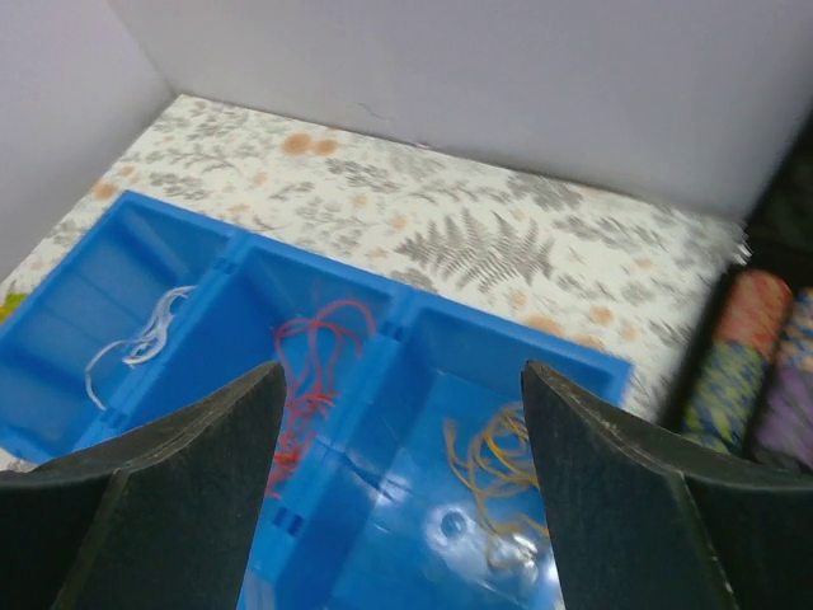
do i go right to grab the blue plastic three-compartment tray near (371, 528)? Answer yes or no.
no

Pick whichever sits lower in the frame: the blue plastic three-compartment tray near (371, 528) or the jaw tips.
the blue plastic three-compartment tray near (371, 528)

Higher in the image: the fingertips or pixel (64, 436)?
the fingertips

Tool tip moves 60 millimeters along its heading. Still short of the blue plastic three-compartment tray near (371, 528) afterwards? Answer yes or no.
no

